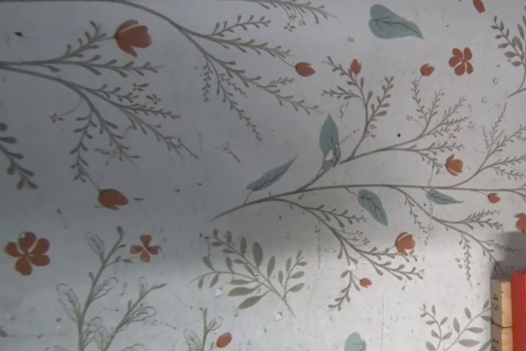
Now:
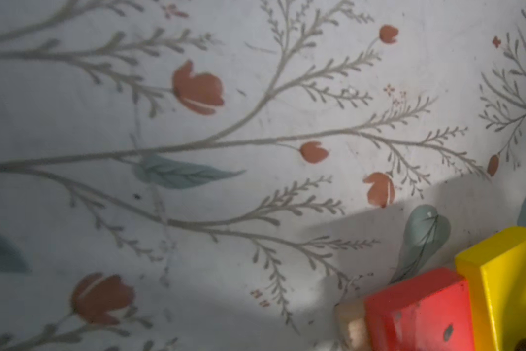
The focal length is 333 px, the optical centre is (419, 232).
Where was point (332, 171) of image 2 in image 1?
[500, 208]
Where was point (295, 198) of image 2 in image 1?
[482, 218]
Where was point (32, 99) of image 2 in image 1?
[404, 164]
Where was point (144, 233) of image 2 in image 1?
[423, 219]
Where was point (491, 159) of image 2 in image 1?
out of view
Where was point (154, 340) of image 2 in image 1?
[416, 267]
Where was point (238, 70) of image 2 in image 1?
[469, 158]
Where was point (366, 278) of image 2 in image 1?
[509, 269]
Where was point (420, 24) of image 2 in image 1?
out of view
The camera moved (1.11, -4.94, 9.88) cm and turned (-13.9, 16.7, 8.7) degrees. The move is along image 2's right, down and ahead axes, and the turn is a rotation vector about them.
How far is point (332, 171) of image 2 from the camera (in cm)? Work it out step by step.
Match in image 1: (500, 208)
Lens distortion: small
Corrected for the turn = (500, 208) rotated by (13.9, -16.7, -8.7) degrees = (392, 120)
Parallax in x = 392 - 332 = 60 px
Pixels from centre = 392 - 419 = -27 px
Depth = (focal length × move right - pixels from centre × move ahead) / parallax = (333 × 1.11 - (-27) × 9.88) / 60 = (369.63 - (-266.76)) / 60 = 636.39 / 60 = 10.6 cm
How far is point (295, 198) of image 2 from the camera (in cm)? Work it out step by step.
Match in image 1: (482, 218)
Lens distortion: small
Corrected for the turn = (482, 218) rotated by (13.9, -16.7, -8.7) degrees = (375, 133)
Parallax in x = 375 - 295 = 80 px
Pixels from centre = 375 - 419 = -44 px
Depth = (focal length × move right - pixels from centre × move ahead) / parallax = (333 × 1.11 - (-44) × 9.88) / 80 = (369.63 - (-434.72)) / 80 = 804.35 / 80 = 10.1 cm
